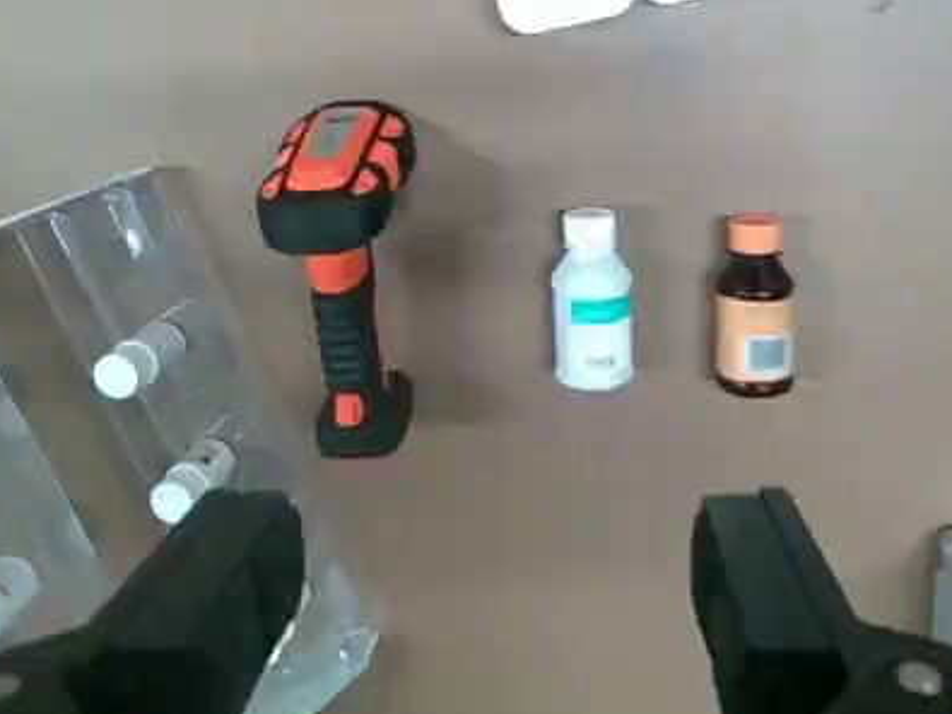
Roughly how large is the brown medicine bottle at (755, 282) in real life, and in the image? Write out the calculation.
Physical size ≈ 10.2 cm
Opposite edges: (755, 215), (755, 396)
Apparent size = 396 - 215 = 181 px
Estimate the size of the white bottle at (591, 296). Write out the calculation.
Physical size ≈ 10.3 cm
Opposite edges: (589, 208), (595, 389)
Apparent size = √((595 - 589)² + (389 - 208)²) = 181 px
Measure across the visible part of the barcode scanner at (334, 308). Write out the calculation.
Physical size ≈ 19.7 cm
Opposite edges: (332, 457), (338, 102)
Apparent size = √((338 - 332)² + (457 - 102)²) = 355 px
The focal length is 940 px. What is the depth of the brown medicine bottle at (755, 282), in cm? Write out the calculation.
Distance from the camera = focal length · physical size / apparent size = 940 · 10.2 / 181 = 53.0 cm
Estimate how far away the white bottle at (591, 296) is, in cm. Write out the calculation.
Distance from the camera = focal length · physical size / apparent size = 940 · 10.3 / 181 = 53.5 cm
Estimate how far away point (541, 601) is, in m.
0.61
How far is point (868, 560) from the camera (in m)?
0.59
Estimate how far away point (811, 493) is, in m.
0.58
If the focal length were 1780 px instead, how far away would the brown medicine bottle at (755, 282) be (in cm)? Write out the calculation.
Distance from the camera = focal length · physical size / apparent size = 1780 · 10.2 / 181 = 100.3 cm
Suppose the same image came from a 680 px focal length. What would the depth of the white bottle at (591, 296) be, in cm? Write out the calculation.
Distance from the camera = focal length · physical size / apparent size = 680 · 10.3 / 181 = 38.7 cm
